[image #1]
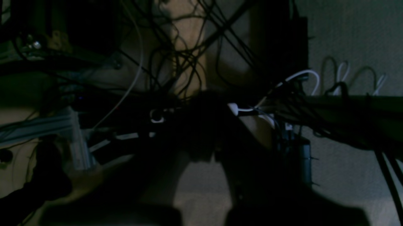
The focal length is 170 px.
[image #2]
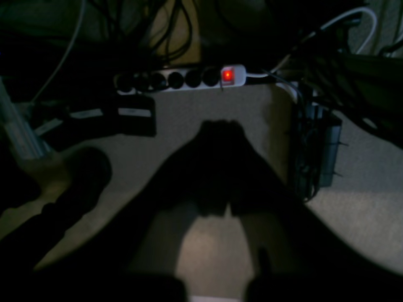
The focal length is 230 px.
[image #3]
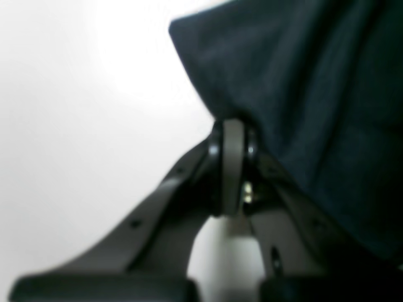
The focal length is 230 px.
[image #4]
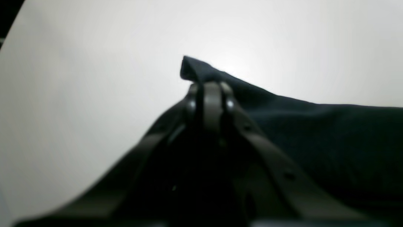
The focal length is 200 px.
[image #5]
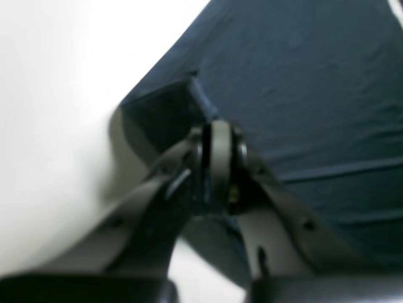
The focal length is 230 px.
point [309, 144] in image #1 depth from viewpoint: 60 cm
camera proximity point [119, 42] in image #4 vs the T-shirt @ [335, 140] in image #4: The T-shirt @ [335, 140] in image #4
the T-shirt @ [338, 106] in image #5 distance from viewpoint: 30 cm
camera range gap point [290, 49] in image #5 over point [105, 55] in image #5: 7 cm
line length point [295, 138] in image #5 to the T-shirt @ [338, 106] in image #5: 9 cm
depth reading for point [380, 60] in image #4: 22 cm
